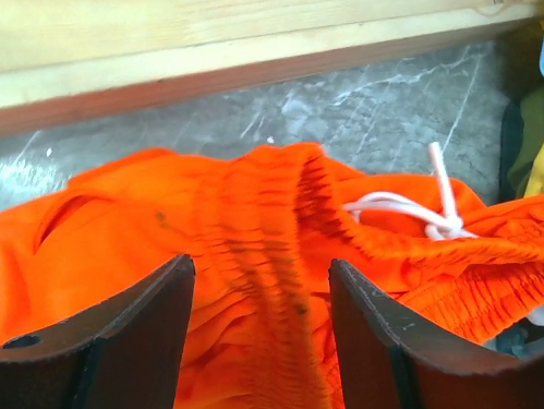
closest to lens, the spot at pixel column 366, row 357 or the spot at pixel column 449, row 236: the spot at pixel column 366, row 357
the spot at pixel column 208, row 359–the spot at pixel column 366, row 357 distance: 0.125 m
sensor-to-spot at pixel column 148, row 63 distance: 0.223 m
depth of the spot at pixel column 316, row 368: 0.175 m
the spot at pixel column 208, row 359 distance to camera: 0.195 m
